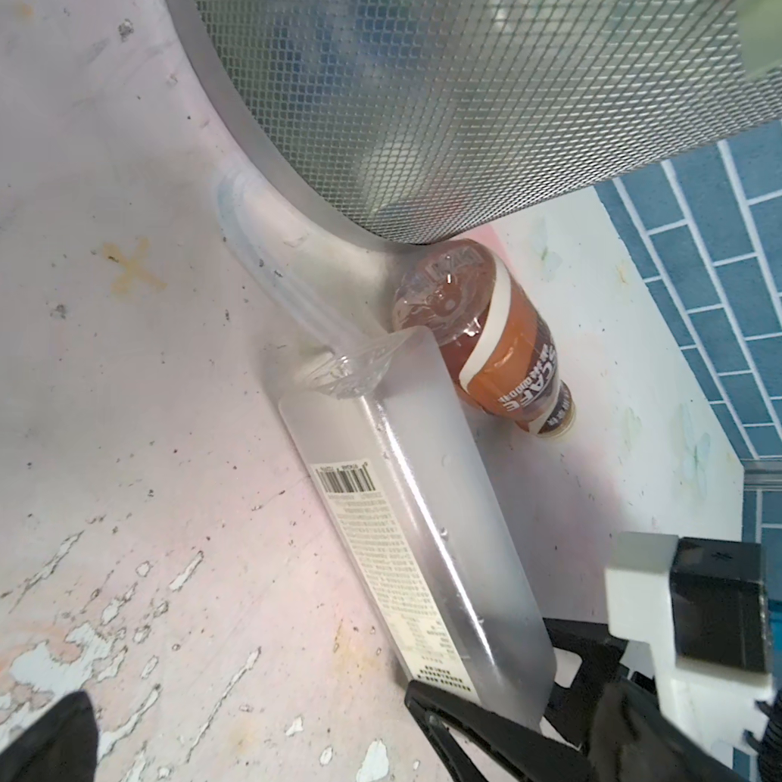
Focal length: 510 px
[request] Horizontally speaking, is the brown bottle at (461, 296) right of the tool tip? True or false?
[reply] True
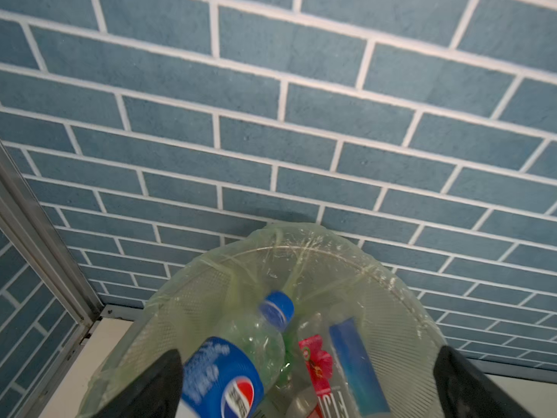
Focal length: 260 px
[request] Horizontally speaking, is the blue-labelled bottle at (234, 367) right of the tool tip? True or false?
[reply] False
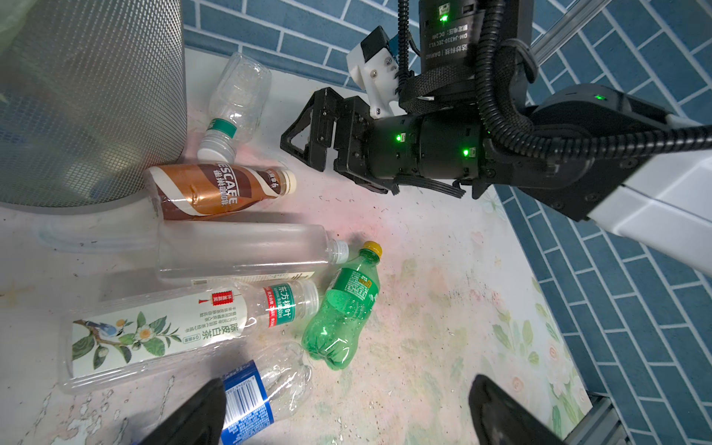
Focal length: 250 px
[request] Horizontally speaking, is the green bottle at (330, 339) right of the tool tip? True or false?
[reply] False
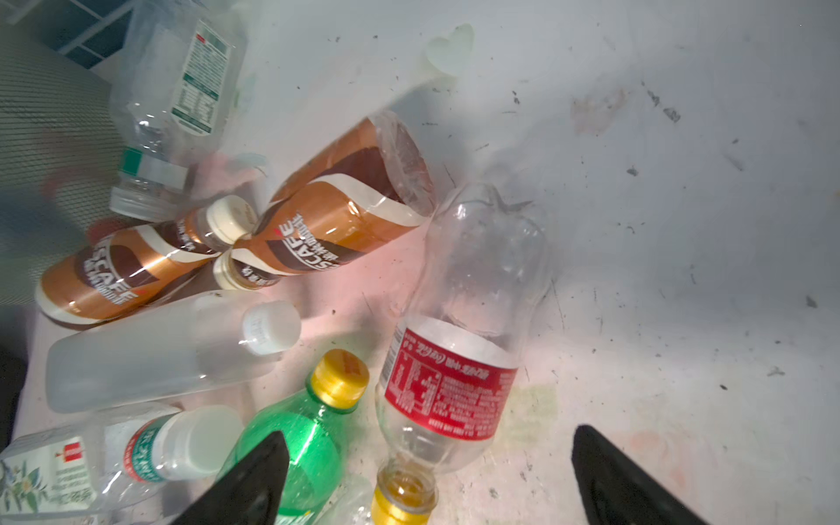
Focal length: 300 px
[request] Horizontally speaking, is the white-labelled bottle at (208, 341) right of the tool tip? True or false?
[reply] False
